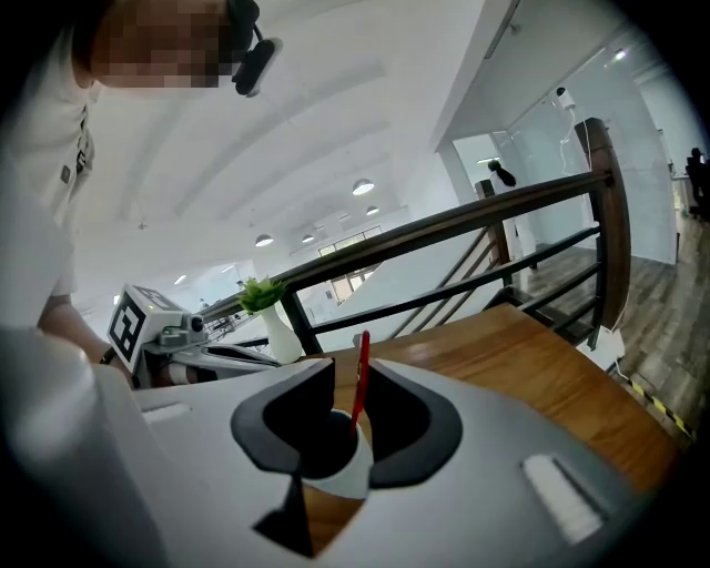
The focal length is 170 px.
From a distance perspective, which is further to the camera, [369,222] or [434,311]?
[369,222]

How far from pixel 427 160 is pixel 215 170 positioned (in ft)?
15.023

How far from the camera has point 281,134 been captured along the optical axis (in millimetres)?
2652

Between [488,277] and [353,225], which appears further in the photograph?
[353,225]

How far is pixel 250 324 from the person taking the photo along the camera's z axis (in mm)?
5298

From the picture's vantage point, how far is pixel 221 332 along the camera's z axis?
460.8cm

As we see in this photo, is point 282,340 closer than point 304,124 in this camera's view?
Yes

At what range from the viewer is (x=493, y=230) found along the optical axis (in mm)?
1584

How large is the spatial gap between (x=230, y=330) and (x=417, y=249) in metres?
6.175

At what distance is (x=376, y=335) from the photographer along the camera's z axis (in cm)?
227.5

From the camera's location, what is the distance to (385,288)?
2.075 meters

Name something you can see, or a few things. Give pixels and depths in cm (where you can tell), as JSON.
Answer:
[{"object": "cup", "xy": [340, 465]}, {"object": "thin red stick", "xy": [361, 375]}, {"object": "dark railing", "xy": [467, 240], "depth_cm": 180.5}]

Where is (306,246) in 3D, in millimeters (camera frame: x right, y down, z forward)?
(-2253, -1545, 8373)

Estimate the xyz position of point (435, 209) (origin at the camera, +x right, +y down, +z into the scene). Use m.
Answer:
(2.134, -1.701, 3.759)

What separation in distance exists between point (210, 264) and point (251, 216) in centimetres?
219.7

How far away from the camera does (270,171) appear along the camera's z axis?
3622mm

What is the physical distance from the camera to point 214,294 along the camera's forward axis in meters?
6.330

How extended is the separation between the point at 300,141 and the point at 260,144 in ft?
2.908
